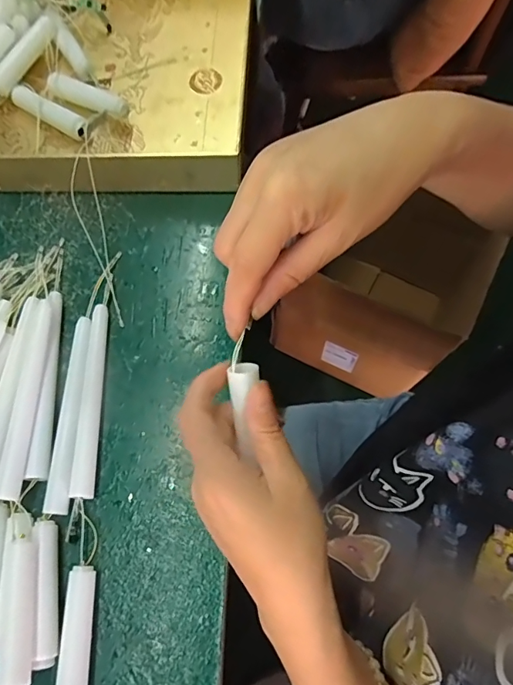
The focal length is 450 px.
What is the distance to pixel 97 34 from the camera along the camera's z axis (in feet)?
1.566

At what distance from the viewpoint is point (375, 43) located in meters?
0.927

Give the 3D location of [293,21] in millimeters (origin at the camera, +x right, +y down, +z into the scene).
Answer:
(60, -582, 920)

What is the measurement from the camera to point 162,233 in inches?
15.41

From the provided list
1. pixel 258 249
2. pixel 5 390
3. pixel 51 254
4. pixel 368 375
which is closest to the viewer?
pixel 258 249

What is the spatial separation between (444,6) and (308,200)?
84.3 centimetres

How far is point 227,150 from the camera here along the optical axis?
0.412m

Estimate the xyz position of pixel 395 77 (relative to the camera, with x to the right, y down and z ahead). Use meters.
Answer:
(0.254, -0.488, 0.944)

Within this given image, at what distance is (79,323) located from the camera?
34.6 centimetres

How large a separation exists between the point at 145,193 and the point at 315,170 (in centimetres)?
23.6

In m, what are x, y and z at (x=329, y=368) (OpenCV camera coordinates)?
(0.174, 0.074, 1.136)

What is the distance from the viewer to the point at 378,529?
37.0 centimetres

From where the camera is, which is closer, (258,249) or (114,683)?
(258,249)

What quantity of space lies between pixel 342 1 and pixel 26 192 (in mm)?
735

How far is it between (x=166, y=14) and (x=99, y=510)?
48.5 cm

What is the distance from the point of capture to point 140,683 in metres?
0.260

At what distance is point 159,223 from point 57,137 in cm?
13.6

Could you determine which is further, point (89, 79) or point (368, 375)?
point (368, 375)

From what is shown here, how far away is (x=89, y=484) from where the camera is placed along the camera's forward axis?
0.300 metres

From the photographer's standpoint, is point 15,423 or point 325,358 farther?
point 325,358

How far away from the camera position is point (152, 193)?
0.404 metres

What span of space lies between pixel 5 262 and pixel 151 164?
0.145 m

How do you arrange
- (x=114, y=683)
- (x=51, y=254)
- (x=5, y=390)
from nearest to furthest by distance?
(x=114, y=683) → (x=5, y=390) → (x=51, y=254)
